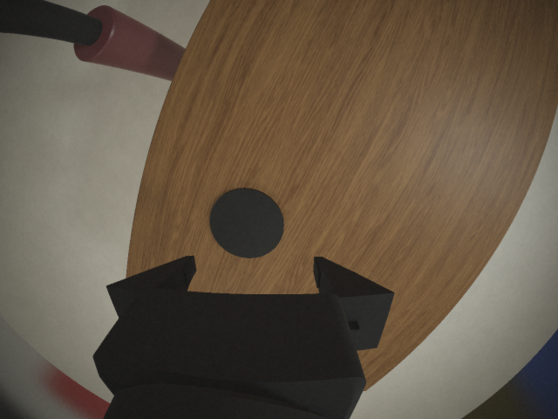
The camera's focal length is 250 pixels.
Less than 200 cm from the camera: is that where pixel (x=112, y=209) is?

yes

I want the one farther from the camera, pixel (x=71, y=132) or pixel (x=327, y=240). Answer in a sentence.

Pixel (x=71, y=132) is the farther one.

Please give distance of pixel (x=418, y=284) from the coaster seen at (x=247, y=223). Measure in cm. No need to be exact. Tell me briefly.

Approximately 29 cm.

